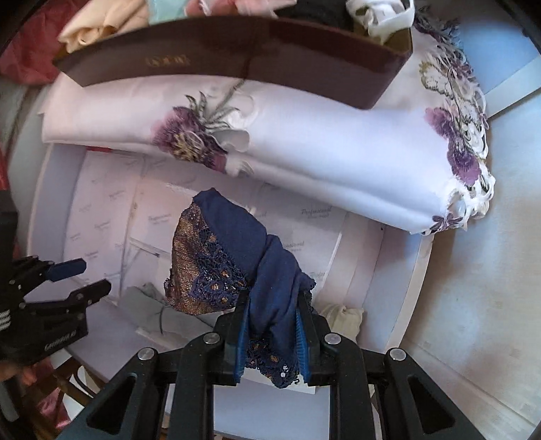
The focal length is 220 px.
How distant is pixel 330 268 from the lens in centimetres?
23.6

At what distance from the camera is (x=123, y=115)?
14.0 cm

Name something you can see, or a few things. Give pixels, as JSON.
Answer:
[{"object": "white box", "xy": [47, 191]}, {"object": "dark brown box", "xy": [219, 60]}]

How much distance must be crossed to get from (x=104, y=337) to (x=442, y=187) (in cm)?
42.5

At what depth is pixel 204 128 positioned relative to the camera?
0.134m

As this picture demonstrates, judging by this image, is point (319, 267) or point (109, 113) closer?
point (109, 113)

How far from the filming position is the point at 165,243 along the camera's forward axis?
241 millimetres

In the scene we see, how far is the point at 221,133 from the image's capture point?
0.133m

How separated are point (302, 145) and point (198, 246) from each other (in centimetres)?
8.5

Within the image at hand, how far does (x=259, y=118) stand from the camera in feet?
0.424

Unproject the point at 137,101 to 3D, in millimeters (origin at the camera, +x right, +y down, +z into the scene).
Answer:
(-108, -100, 137)

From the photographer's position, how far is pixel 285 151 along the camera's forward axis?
0.130 metres

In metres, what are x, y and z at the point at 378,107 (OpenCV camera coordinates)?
(0.073, -0.078, 0.123)

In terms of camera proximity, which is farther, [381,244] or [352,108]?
[381,244]

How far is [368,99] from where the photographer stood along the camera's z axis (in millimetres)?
111

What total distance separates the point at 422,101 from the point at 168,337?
0.357 m

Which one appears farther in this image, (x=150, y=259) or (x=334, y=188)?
(x=150, y=259)

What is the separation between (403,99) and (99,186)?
1.236 ft
